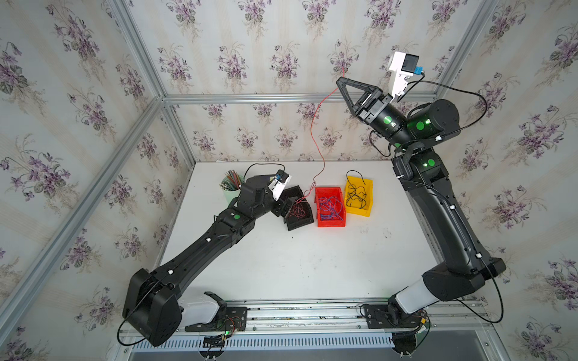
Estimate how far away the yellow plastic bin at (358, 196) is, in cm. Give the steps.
Physical span: about 18.1 cm
Edge pixels: (358, 177), (358, 215)
Span in pixels = 215 - 177 = 38 px
Focal length: about 220 px
Distance from the camera = focal length * physical span / span in pixels = 220 * 18.1 / 38 = 104.8 cm
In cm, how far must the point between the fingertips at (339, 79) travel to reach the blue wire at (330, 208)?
64.7
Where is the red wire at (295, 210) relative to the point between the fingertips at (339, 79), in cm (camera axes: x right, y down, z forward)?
-7.5, 33.8, 56.3
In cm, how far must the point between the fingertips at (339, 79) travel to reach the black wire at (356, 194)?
70.8
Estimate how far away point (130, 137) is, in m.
0.762
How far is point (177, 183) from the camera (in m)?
1.116
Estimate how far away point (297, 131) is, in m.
1.135
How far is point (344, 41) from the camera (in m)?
0.837
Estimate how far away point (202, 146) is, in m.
1.192
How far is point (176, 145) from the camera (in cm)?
111.3
